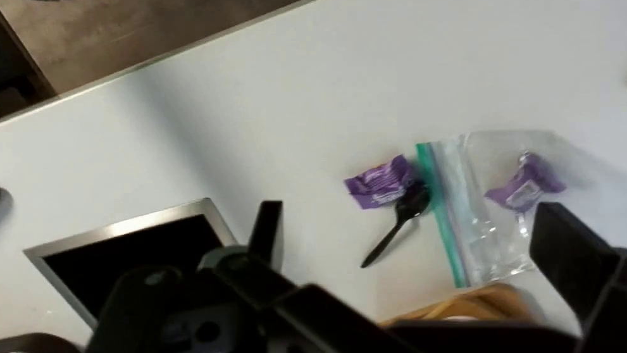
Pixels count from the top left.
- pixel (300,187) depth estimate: 49.3 centimetres
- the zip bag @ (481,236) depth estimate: 48.8 centimetres
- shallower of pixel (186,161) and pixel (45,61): pixel (186,161)
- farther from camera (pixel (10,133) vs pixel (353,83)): pixel (10,133)
